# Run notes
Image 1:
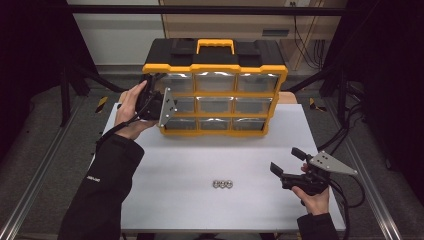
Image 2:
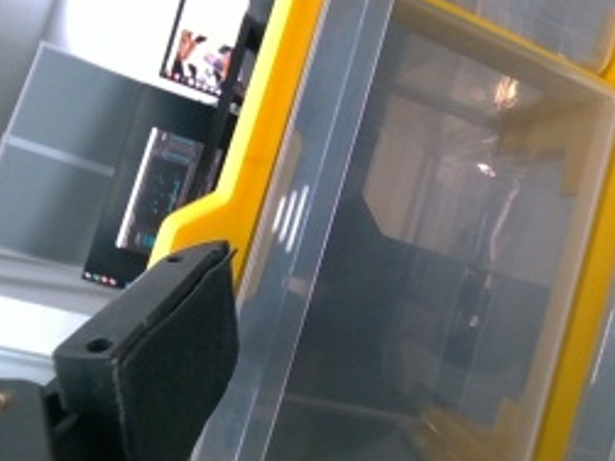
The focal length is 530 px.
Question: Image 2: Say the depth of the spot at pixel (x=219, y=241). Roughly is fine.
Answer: ~107 millimetres

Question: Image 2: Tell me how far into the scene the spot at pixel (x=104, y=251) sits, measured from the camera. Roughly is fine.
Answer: ~1680 millimetres

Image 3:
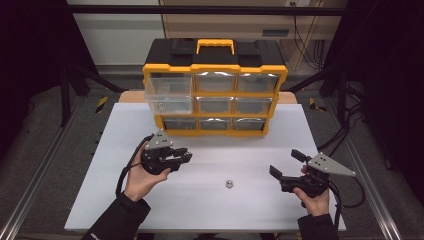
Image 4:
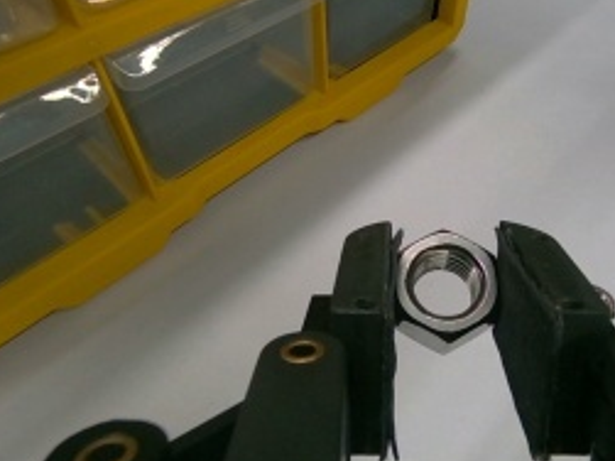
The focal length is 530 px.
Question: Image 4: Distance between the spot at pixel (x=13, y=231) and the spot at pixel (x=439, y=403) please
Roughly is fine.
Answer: ~199 millimetres

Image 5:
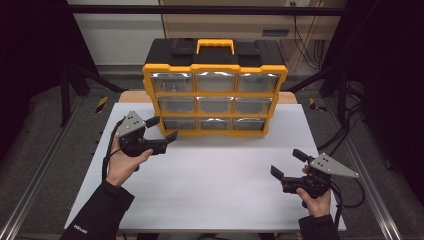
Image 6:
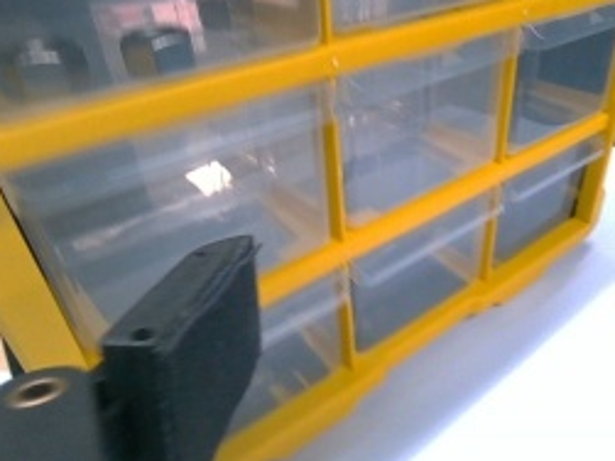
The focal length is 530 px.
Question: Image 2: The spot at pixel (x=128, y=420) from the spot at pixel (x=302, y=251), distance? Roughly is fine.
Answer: ~52 millimetres

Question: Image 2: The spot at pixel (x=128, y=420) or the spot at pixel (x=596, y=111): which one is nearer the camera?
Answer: the spot at pixel (x=128, y=420)

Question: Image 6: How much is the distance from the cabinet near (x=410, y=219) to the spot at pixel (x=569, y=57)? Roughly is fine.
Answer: ~153 millimetres

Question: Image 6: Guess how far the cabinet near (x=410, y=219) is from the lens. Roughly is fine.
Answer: ~281 millimetres

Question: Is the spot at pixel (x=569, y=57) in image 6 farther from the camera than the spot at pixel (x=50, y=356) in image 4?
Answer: yes

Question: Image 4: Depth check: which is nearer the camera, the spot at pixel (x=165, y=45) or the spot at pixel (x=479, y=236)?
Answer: the spot at pixel (x=165, y=45)

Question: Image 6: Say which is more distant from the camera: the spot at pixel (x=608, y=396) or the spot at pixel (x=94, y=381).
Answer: the spot at pixel (x=608, y=396)

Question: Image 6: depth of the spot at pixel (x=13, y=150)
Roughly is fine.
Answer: ~160 millimetres

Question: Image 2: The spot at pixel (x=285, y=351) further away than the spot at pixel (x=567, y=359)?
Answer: no

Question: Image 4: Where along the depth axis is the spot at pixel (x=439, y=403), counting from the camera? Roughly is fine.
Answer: ~232 millimetres

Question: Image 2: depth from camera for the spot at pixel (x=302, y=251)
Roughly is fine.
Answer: ~110 millimetres

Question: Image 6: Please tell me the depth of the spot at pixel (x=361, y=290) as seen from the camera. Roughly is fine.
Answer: ~298 millimetres

